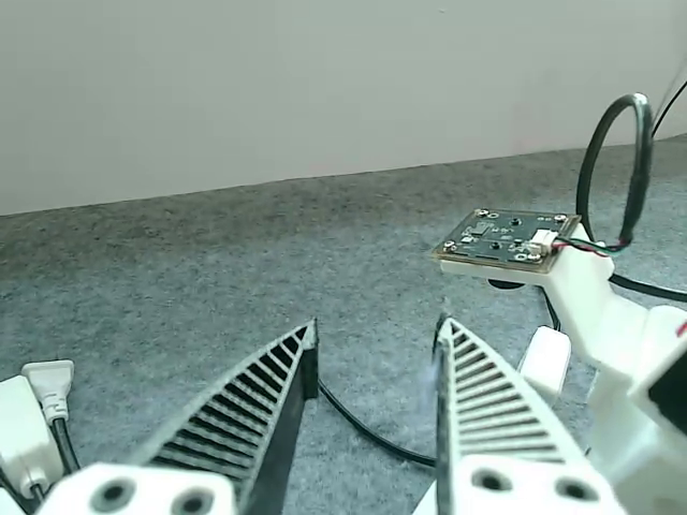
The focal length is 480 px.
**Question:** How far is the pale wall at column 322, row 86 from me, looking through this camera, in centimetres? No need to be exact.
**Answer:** 45 centimetres

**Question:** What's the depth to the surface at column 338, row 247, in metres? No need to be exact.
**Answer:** 0.39 metres

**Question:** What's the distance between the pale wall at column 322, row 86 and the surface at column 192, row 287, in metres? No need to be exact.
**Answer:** 0.23 metres

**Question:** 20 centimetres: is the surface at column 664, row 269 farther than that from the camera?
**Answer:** yes

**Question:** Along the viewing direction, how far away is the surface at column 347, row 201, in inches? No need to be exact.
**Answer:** 18 inches

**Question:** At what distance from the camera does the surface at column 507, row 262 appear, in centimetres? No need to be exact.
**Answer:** 16 centimetres

